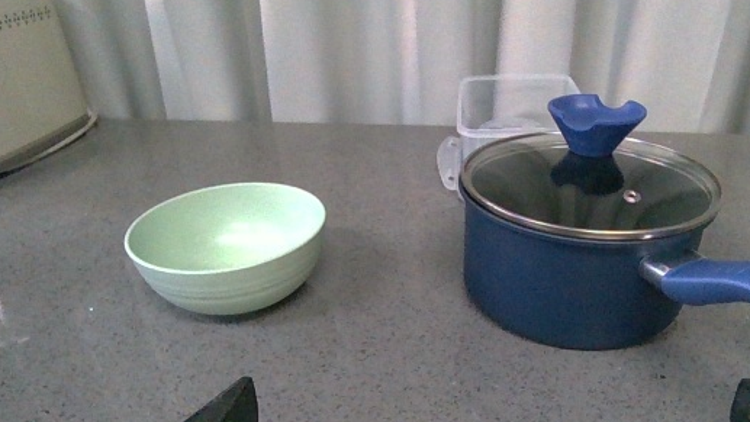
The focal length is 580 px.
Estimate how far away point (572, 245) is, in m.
0.32
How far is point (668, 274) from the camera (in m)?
0.31
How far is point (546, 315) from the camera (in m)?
0.36
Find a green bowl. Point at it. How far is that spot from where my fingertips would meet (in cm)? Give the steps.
Where the fingertips would meet: pixel (481, 393), depth: about 10.0 cm
Green bowl: pixel (229, 248), depth: about 45.6 cm
Forward = object depth - fingertip depth = 45.6 - 10.0 = 35.6 cm
Right of the fingertips: about -17.1 cm
Down from the fingertips: about -3.4 cm
Straight-line distance = sqrt(forward^2 + right^2 + down^2) = sqrt(35.6^2 + (-17.1)^2 + (-3.4)^2) = 39.6 cm
